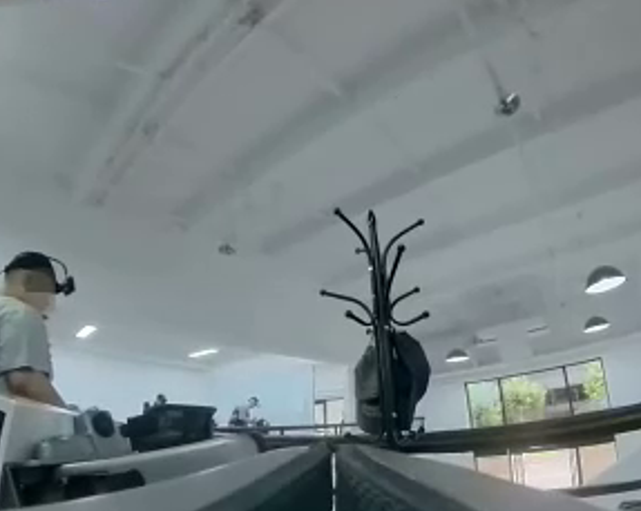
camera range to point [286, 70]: 3.02 m
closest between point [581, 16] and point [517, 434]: point [517, 434]
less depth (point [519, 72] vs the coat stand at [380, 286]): the coat stand at [380, 286]
